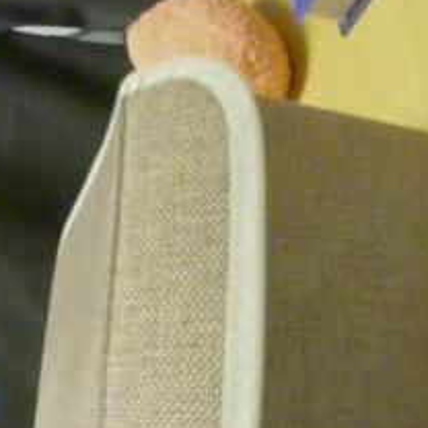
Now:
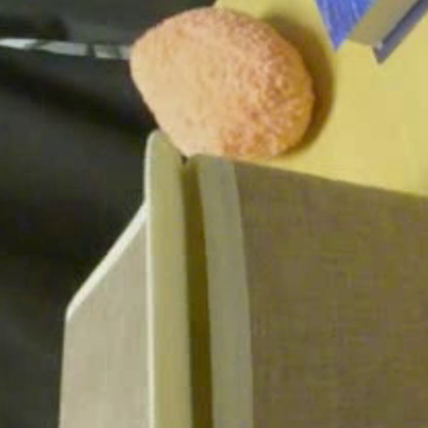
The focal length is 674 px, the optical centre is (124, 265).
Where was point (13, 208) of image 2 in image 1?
[26, 183]
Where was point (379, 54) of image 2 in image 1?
[343, 28]
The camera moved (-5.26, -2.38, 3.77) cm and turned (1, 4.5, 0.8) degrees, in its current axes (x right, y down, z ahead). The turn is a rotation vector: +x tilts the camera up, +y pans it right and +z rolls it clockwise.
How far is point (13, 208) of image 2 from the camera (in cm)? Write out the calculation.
In image 1: (26, 183)
Lens distortion: too large to triangulate
Estimated depth ≈ 74.8 cm
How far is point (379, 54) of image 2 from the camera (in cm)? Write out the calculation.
In image 1: (343, 28)
Lens distortion: too large to triangulate
Estimated depth ≈ 40.6 cm
